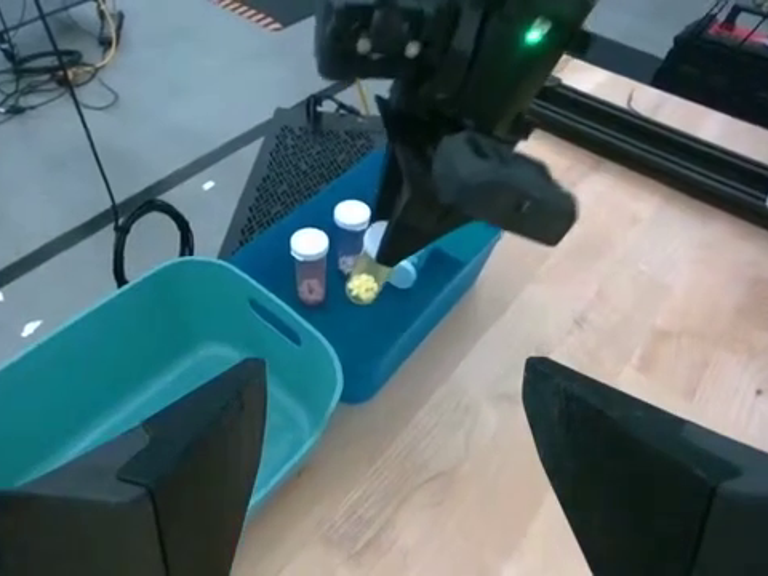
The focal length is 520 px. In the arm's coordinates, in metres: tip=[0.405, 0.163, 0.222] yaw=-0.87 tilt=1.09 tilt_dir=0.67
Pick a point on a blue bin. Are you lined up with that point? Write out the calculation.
Blue bin: pixel (373, 333)
Going straight down, the gripper lands: below the picture
Offset right in the picture ≈ 0.017 m
Offset up in the picture ≈ 0.182 m
Picture right, in the arm's axes = (cos(yaw), sin(yaw)) = (cos(-0.87), sin(-0.87)) = (0.645, -0.764)
Picture up, in the arm's axes = (-sin(yaw), cos(yaw)) = (0.764, 0.645)
Move = offset right · picture right + offset up · picture up = 0.017 · (0.645, -0.764) + 0.182 · (0.764, 0.645) = (0.150, 0.104) m
Target = tip + move = (0.405, 0.163) + (0.150, 0.104) = (0.555, 0.267) m
Distance to move = √(0.150² + 0.104²) = 0.183 m
Lined up (within 0.02 m)? 0.183 ≥ 0.02, so no
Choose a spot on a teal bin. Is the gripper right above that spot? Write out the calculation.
Teal bin: pixel (192, 320)
Going straight down, the gripper lands: below the picture
Offset right in the picture ≈ -0.110 m
Offset up in the picture ≈ 0.166 m
Picture right, in the arm's axes = (cos(yaw), sin(yaw)) = (cos(-0.87), sin(-0.87)) = (0.645, -0.764)
Picture up, in the arm's axes = (-sin(yaw), cos(yaw)) = (0.764, 0.645)
Move = offset right · picture right + offset up · picture up = -0.110 · (0.645, -0.764) + 0.166 · (0.764, 0.645) = (0.056, 0.191) m
Target = tip + move = (0.405, 0.163) + (0.056, 0.191) = (0.461, 0.354) m
Distance to move = √(0.056² + 0.191²) = 0.199 m
Lined up (within 0.02 m)? 0.199 ≥ 0.02, so no
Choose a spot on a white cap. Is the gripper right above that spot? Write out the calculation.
White cap: pixel (309, 240)
Going straight down, the gripper lands: below the picture
Offset right in the picture ≈ -0.032 m
Offset up in the picture ≈ 0.210 m
Picture right, in the arm's axes = (cos(yaw), sin(yaw)) = (cos(-0.87), sin(-0.87)) = (0.645, -0.764)
Picture up, in the arm's axes = (-sin(yaw), cos(yaw)) = (0.764, 0.645)
Move = offset right · picture right + offset up · picture up = -0.032 · (0.645, -0.764) + 0.210 · (0.764, 0.645) = (0.140, 0.160) m
Target = tip + move = (0.405, 0.163) + (0.140, 0.160) = (0.545, 0.323) m
Distance to move = √(0.140² + 0.160²) = 0.213 m
Lined up (within 0.02 m)? 0.213 ≥ 0.02, so no
